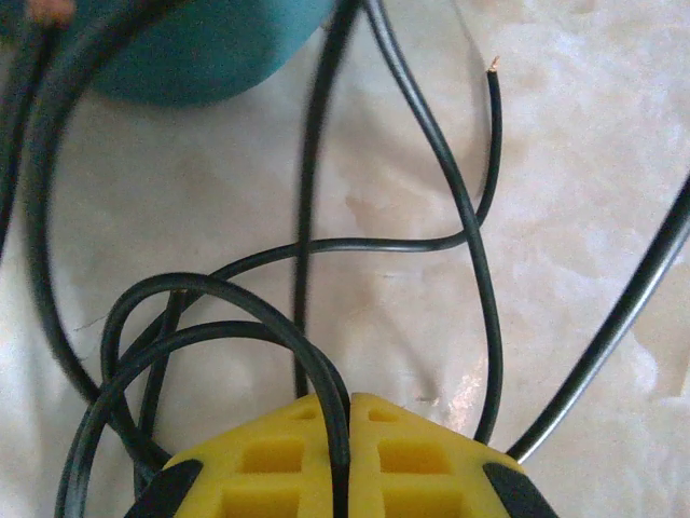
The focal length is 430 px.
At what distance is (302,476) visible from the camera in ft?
0.198

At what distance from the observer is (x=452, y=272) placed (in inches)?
4.67

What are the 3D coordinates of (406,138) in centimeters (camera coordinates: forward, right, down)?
(12.8, 2.1, -3.7)

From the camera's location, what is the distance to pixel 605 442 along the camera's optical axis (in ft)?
0.374

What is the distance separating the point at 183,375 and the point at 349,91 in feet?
0.303

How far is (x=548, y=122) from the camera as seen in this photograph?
0.141 meters

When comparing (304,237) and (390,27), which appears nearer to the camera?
(304,237)

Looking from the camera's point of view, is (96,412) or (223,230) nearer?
(96,412)

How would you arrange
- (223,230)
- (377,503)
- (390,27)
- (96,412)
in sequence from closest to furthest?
(377,503) < (96,412) < (223,230) < (390,27)

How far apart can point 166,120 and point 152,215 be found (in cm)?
2.7

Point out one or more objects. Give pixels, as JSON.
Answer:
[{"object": "black cable", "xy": [339, 416]}]

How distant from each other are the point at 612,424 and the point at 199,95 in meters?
0.140

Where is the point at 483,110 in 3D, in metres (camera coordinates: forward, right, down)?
(0.137, 0.047, -0.049)

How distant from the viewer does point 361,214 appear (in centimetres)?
11.8

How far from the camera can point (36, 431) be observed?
88mm

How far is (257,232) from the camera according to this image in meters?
0.110

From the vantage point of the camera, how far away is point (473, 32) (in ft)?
0.478
